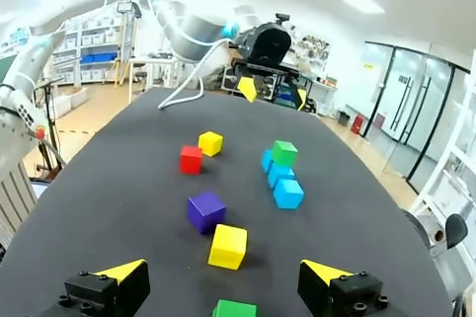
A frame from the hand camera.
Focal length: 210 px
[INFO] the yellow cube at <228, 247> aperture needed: 1.2 inches
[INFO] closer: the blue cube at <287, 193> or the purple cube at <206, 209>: The purple cube
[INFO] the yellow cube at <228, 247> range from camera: 7.1 inches
